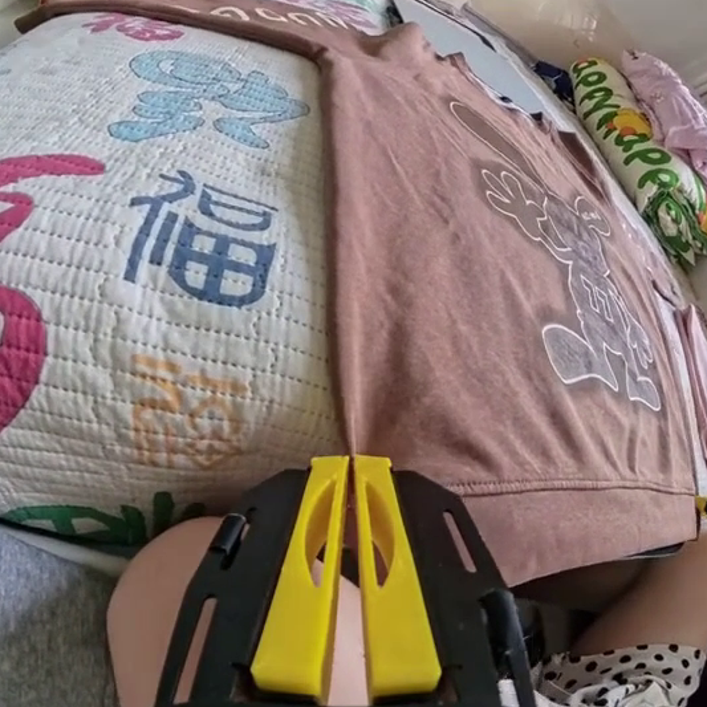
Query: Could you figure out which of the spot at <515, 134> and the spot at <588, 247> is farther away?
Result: That's the spot at <515, 134>.
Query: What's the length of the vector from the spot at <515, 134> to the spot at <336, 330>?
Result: Roughly 642 mm.
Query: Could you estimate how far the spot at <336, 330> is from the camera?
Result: Maybe 237 mm.
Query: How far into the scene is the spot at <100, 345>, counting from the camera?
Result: I'd estimate 176 mm.
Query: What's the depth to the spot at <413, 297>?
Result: It's roughly 279 mm from the lens.
